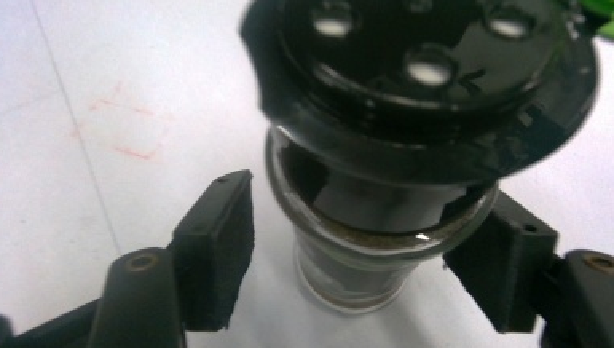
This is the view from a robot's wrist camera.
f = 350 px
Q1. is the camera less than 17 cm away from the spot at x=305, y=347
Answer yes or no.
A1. Yes.

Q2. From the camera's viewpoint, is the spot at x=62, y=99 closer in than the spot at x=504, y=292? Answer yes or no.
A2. No.

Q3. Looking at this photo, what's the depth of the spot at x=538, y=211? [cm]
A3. Approx. 13.6 cm.

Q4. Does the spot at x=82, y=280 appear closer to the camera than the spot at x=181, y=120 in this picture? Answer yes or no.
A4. Yes.

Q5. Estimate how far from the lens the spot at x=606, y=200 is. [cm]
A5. Approx. 13.7 cm.

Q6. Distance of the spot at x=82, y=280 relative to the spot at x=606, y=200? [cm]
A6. Approx. 20.9 cm.

